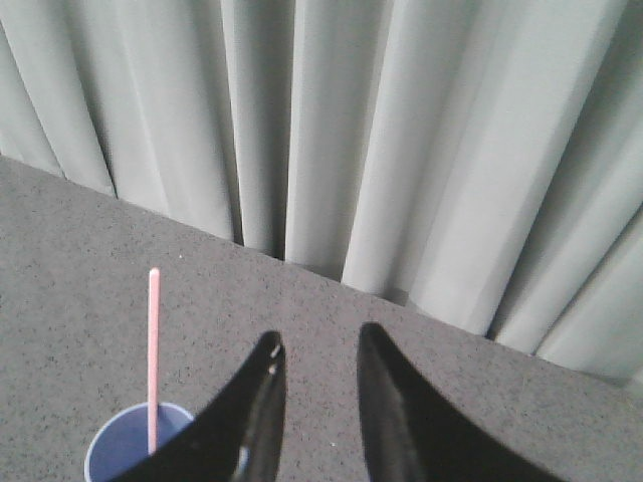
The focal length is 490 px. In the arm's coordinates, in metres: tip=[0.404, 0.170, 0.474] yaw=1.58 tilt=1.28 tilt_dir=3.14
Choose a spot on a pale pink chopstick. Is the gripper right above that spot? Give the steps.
Pale pink chopstick: at (155, 276)
Going straight down, the gripper lands: below the image
Offset right in the image ≈ -0.113 m
Offset up in the image ≈ 0.179 m
Image right, in the arm's axes = (cos(yaw), sin(yaw)) = (cos(1.58), sin(1.58)) = (-0.009, 1.000)
Image up, in the arm's axes = (-sin(yaw), cos(yaw)) = (-1.000, -0.009)
Move = offset right × image right + offset up × image up = -0.113 × (-0.009, 1.000) + 0.179 × (-1.000, -0.009) = (-0.178, -0.115) m
Target = tip + move = (0.404, 0.170) + (-0.178, -0.115) = (0.226, 0.055) m
Length of the move = √((-0.178)² + (-0.115)²) = 0.212 m
Lined up (within 0.02 m)? 0.212 ≥ 0.02, so no
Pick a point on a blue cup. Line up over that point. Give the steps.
Blue cup: at (119, 446)
Going straight down, the gripper lands: below the image
Offset right in the image ≈ -0.145 m
Offset up in the image ≈ 0.121 m
Image right, in the arm's axes = (cos(yaw), sin(yaw)) = (cos(1.58), sin(1.58)) = (-0.009, 1.000)
Image up, in the arm's axes = (-sin(yaw), cos(yaw)) = (-1.000, -0.009)
Move = offset right × image right + offset up × image up = -0.145 × (-0.009, 1.000) + 0.121 × (-1.000, -0.009) = (-0.120, -0.146) m
Target = tip + move = (0.404, 0.170) + (-0.120, -0.146) = (0.284, 0.024) m
Length of the move = √((-0.120)² + (-0.146)²) = 0.189 m
Lined up before the move (within 0.02 m)? 0.189 ≥ 0.02, so no
